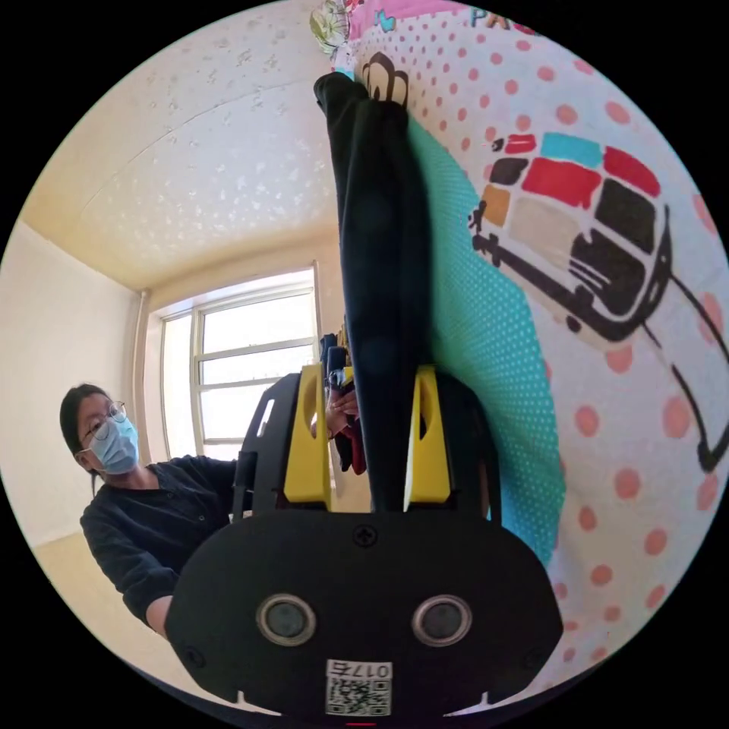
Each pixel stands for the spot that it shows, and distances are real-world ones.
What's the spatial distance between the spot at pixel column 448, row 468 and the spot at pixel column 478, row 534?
About 1.0 inches, straight-line.
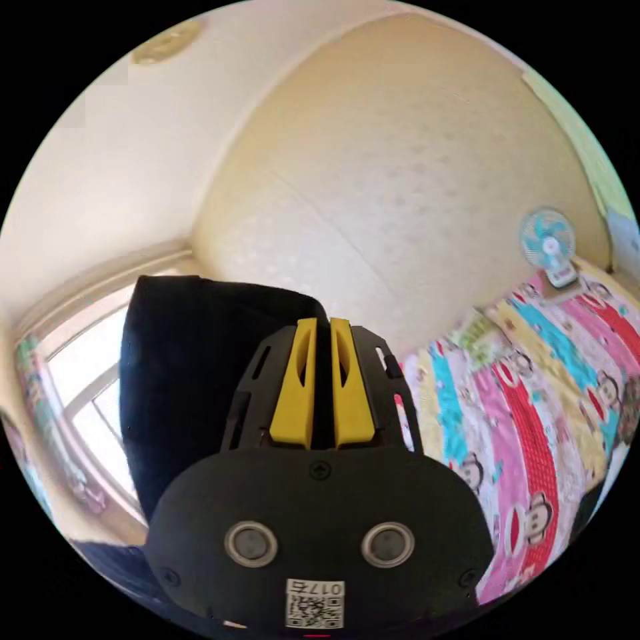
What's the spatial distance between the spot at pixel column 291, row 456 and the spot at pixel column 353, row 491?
About 0.8 inches, straight-line.
